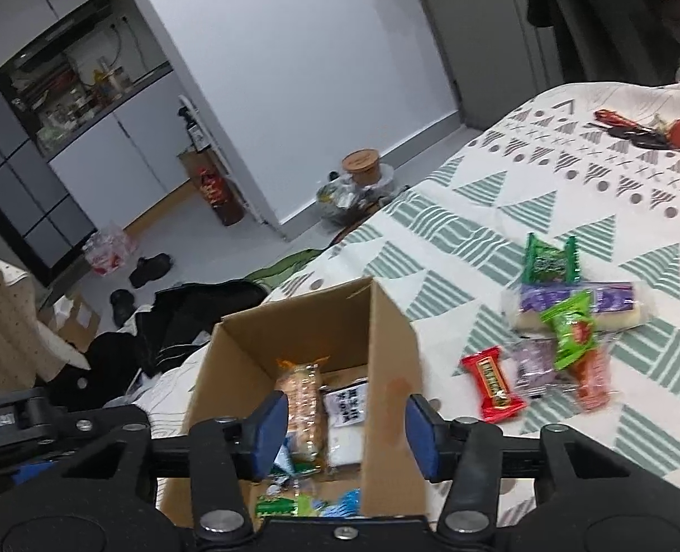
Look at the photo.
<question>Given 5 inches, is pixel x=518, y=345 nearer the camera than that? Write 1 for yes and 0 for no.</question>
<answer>0</answer>
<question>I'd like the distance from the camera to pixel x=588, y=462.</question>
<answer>In camera coordinates, pixel x=588, y=462 has a depth of 71 millimetres.</answer>
